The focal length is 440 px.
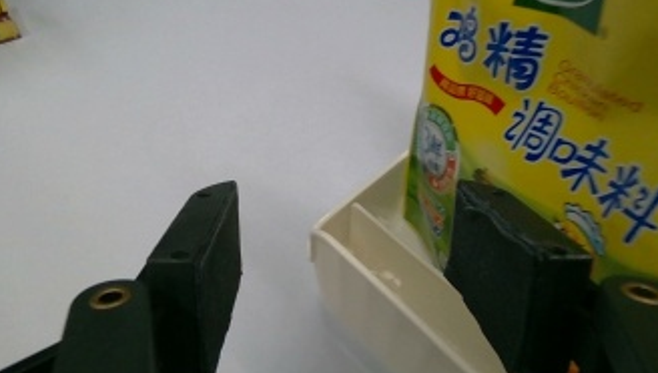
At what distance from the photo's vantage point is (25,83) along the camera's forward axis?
0.374m

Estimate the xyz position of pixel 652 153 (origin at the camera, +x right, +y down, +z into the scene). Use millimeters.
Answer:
(82, -8, 114)

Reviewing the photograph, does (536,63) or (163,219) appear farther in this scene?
(163,219)

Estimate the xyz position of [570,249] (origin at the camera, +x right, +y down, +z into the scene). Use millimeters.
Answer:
(39, 10, 73)

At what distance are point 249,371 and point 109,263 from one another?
0.372ft

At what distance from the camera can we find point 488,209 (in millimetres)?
88

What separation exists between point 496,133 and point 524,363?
0.105 meters

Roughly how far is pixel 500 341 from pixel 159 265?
6.2 cm

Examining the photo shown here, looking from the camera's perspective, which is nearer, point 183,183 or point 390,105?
point 183,183

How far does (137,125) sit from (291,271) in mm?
183

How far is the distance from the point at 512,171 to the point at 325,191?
0.158 m

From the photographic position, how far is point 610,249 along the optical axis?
13.0 centimetres

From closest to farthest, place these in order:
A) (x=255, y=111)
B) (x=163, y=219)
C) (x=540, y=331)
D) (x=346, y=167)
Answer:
(x=540, y=331) → (x=163, y=219) → (x=346, y=167) → (x=255, y=111)

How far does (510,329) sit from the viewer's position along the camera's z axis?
0.258 feet

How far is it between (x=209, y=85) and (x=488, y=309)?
0.336 m

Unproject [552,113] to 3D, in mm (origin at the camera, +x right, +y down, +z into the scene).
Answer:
(72, -24, 143)

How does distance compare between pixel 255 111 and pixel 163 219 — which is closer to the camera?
pixel 163 219

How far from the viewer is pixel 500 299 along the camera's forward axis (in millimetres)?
82

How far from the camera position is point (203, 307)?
0.071 m

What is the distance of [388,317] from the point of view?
170 mm

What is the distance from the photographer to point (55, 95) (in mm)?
364

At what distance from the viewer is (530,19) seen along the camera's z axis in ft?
0.455

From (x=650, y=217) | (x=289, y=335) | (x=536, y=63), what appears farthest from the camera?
(x=289, y=335)
